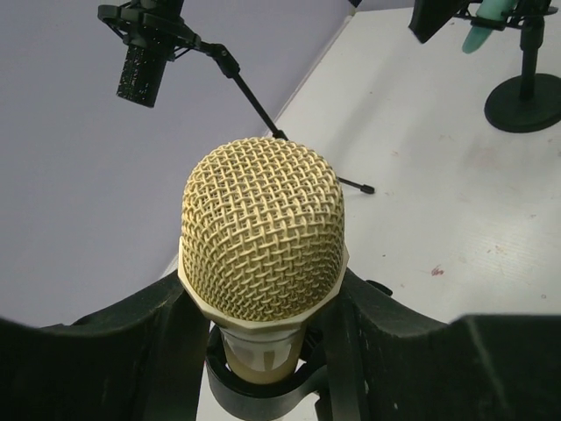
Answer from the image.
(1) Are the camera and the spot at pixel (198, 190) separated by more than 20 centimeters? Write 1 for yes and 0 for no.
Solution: 0
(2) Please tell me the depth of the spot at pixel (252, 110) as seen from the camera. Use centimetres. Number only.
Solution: 77.6
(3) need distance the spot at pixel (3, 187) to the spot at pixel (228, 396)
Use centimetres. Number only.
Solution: 54.0
